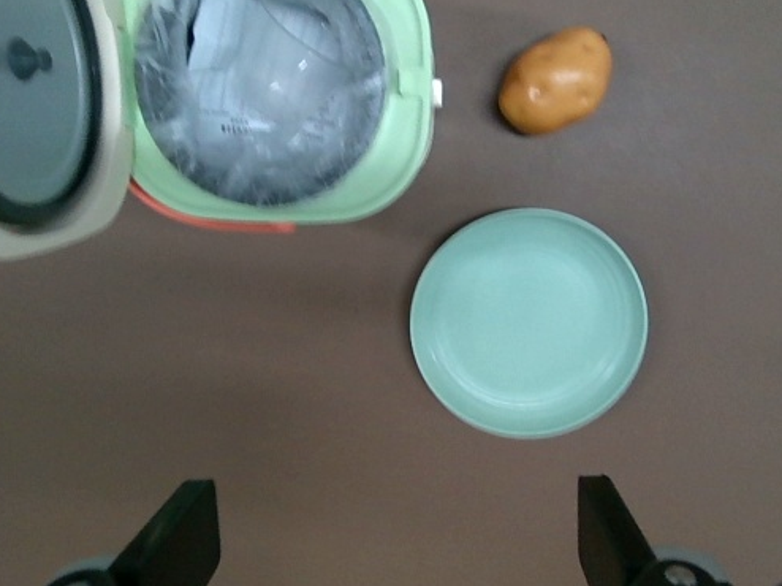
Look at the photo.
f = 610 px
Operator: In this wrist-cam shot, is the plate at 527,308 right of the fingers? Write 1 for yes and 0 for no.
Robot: 1
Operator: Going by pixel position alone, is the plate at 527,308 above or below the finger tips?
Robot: above
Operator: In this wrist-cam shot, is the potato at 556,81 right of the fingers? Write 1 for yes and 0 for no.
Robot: 1
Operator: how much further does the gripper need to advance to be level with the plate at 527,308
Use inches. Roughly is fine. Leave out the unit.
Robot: 14
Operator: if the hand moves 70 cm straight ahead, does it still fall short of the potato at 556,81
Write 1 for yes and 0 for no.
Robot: 0
